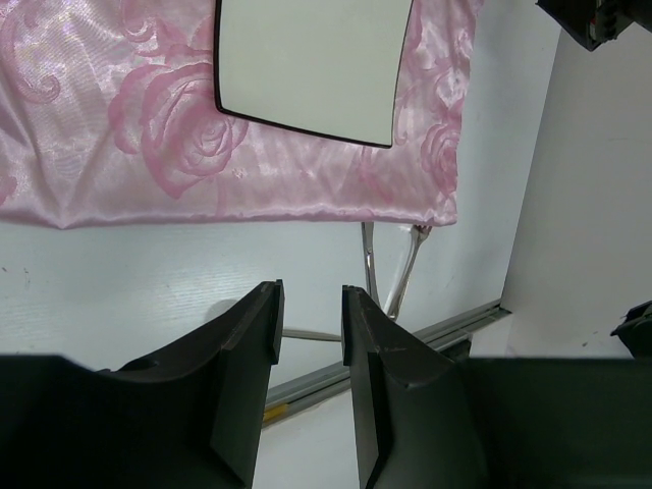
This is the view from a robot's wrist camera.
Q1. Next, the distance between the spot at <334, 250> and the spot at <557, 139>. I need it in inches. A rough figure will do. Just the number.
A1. 24

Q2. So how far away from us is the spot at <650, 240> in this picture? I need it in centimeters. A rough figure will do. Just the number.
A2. 70

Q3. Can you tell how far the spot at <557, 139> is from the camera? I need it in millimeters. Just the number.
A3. 788

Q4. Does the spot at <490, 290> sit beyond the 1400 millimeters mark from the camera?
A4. no

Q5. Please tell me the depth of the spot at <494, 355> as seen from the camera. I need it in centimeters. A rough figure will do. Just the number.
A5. 88

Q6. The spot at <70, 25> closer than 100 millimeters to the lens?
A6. no

